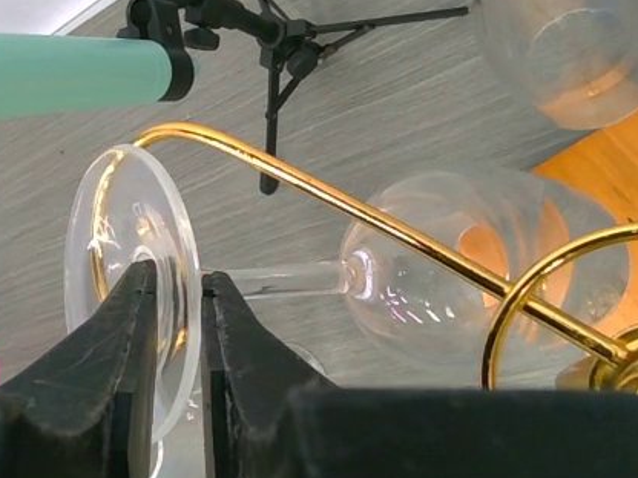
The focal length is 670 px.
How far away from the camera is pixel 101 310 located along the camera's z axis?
0.109 meters

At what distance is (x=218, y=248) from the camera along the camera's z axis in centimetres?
55.0

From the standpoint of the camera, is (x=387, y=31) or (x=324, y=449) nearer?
(x=324, y=449)

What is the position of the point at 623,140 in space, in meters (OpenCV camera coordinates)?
(0.163, -0.055, 0.396)

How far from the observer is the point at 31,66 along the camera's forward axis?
0.793 feet

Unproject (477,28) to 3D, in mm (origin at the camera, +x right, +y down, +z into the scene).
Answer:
(100, -137, 448)

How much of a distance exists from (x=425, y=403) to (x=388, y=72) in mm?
465

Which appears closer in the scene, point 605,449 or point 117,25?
point 605,449

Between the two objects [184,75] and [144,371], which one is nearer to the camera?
[144,371]

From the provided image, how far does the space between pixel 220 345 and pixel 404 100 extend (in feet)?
1.315

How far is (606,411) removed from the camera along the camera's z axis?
0.038 metres

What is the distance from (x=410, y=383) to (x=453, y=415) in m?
0.448

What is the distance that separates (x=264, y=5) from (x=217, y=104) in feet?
0.358

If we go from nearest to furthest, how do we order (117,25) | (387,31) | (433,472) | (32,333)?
1. (433,472)
2. (387,31)
3. (117,25)
4. (32,333)

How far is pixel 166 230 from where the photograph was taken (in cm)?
14.9

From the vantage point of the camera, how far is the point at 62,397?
74 millimetres

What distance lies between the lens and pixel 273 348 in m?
0.098

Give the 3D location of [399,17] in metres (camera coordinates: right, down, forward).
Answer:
(0.053, -0.152, 0.465)

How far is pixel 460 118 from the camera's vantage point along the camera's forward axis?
1.500 ft

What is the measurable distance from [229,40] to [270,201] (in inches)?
5.67

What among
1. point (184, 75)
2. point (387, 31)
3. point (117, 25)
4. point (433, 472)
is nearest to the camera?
point (433, 472)

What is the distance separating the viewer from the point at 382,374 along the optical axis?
18.94 inches

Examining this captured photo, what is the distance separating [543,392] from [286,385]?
0.049 m
